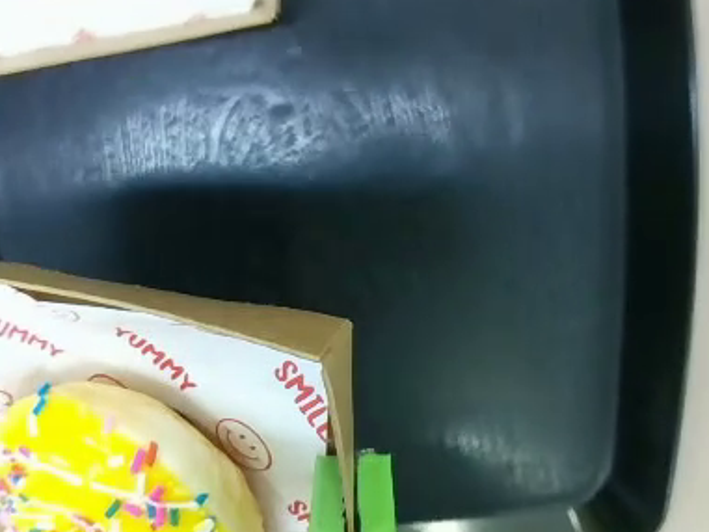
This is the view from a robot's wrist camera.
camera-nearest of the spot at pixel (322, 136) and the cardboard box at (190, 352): cardboard box at (190, 352)
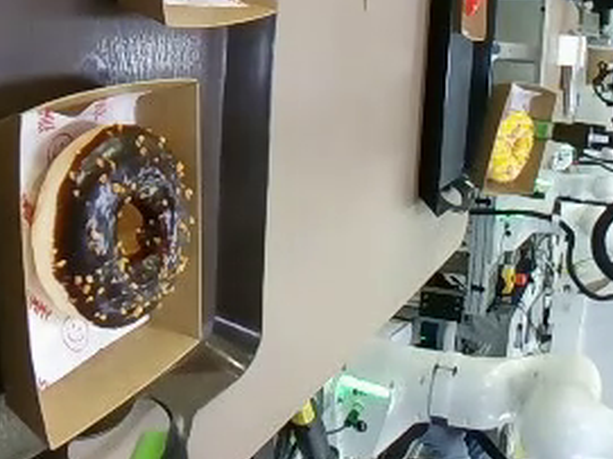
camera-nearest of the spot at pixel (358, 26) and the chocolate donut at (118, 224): chocolate donut at (118, 224)
